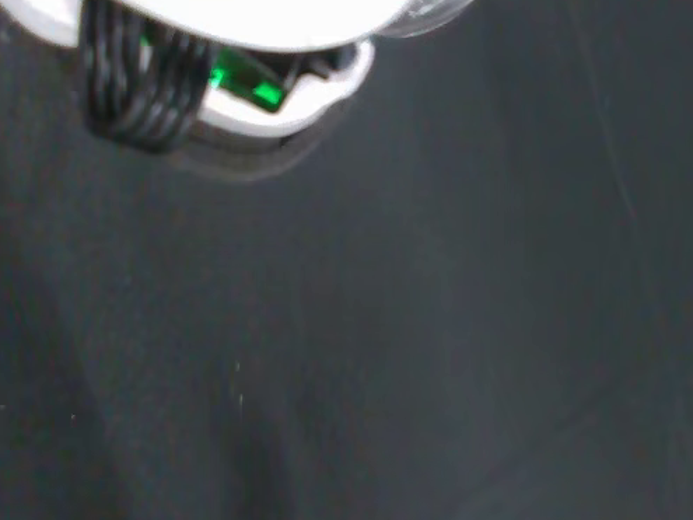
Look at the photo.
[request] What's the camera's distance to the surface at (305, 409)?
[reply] Its depth is about 0.369 metres.
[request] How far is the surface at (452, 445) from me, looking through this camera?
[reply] About 0.430 metres from the camera.
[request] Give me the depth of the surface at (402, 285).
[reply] 0.421 metres from the camera.
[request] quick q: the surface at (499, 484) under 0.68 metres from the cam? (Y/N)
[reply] Y
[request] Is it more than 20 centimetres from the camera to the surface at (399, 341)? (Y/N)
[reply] Y
